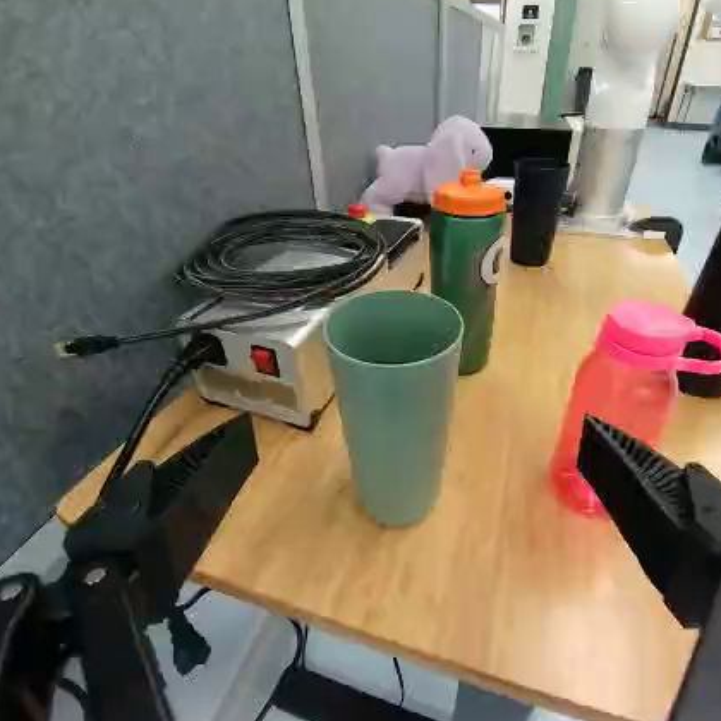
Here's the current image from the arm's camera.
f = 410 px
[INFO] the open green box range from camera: No open green box in this image
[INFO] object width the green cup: 7.0 cm
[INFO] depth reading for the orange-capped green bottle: 40.1 cm
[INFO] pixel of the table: x=541, y=589
